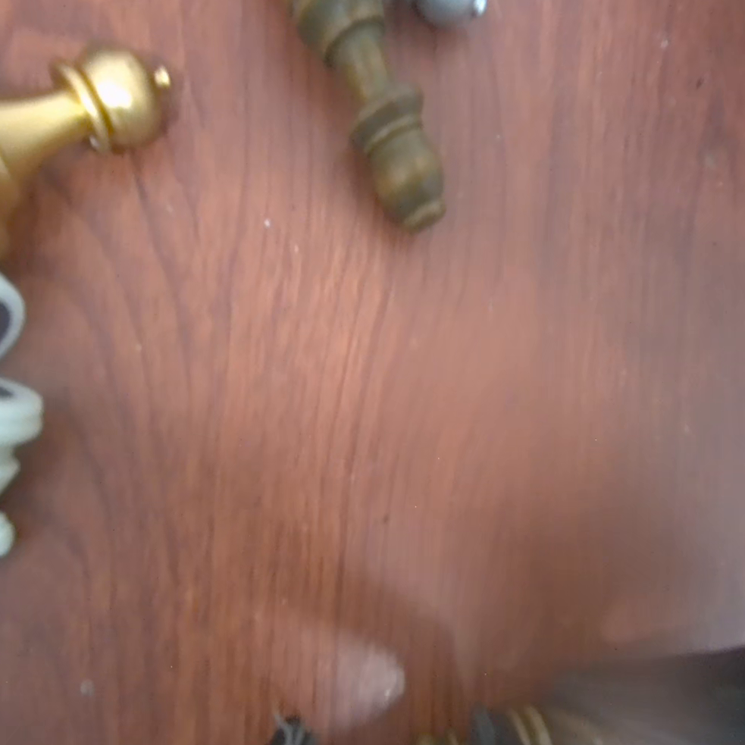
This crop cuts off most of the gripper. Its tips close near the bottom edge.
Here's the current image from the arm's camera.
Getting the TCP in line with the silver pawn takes 1.2 cm to the right and 11.2 cm up.
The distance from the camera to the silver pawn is 9.7 cm.
